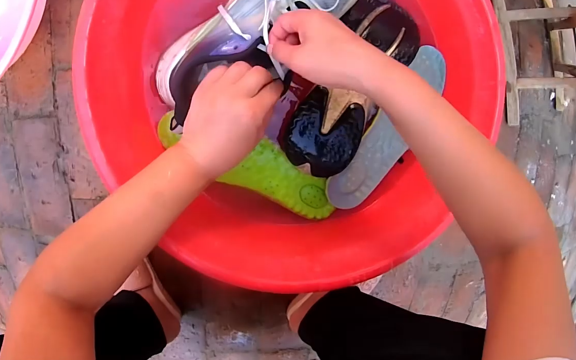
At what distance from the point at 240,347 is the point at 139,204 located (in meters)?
0.530

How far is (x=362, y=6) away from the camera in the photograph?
0.385 m

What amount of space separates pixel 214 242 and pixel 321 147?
0.176m

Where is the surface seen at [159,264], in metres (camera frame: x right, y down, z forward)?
(-0.235, 0.164, 0.541)

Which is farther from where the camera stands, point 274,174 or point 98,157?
point 274,174

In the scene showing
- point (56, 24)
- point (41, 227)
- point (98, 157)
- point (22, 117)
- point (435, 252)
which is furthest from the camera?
point (435, 252)

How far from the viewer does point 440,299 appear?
70.1cm

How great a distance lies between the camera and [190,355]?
63.2cm

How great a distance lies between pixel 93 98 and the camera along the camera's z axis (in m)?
0.274

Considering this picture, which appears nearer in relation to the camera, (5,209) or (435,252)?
(5,209)

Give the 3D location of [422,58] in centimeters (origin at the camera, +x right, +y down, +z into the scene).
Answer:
(21.1, -17.5, 42.3)

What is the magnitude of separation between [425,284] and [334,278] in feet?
1.378

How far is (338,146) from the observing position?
1.288 ft

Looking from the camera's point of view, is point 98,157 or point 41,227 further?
point 41,227

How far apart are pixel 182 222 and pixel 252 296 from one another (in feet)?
0.991

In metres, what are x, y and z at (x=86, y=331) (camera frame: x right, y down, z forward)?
(-0.175, 0.146, 0.220)

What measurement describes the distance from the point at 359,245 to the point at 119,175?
308 mm

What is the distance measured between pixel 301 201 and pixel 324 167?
2.82 inches

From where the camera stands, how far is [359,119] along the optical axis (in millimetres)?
393

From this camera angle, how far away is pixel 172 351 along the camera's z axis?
2.042 ft

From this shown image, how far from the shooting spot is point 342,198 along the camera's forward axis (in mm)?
450

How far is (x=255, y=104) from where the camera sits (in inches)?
11.28

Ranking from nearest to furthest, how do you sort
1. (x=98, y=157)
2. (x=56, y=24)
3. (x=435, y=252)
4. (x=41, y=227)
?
(x=98, y=157) → (x=56, y=24) → (x=41, y=227) → (x=435, y=252)
